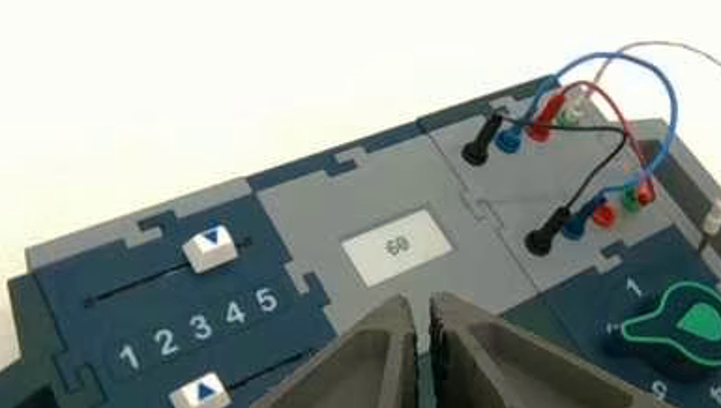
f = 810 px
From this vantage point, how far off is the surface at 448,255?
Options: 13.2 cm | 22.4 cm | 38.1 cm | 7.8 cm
38.1 cm
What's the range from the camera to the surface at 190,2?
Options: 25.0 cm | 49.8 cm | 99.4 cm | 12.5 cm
49.8 cm
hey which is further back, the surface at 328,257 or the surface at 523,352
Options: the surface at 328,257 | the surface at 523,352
the surface at 328,257
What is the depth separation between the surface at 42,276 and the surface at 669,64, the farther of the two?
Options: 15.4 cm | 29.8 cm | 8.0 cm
29.8 cm
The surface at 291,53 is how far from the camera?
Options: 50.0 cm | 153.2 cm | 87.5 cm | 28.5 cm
50.0 cm
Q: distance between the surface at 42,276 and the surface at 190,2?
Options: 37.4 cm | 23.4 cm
23.4 cm
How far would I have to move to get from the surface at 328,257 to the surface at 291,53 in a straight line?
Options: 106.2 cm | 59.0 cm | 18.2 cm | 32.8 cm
18.2 cm
